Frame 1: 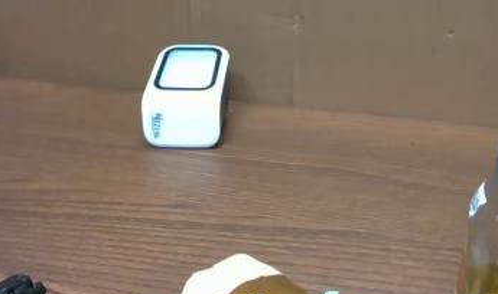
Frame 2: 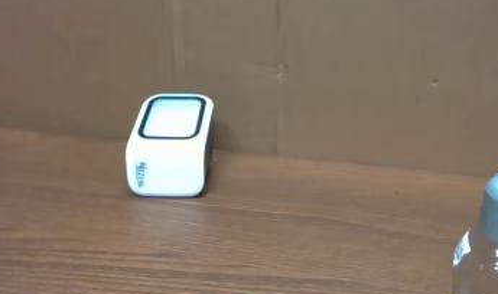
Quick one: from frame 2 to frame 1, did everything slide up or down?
up

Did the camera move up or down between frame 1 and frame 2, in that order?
up

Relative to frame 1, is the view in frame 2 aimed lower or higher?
higher

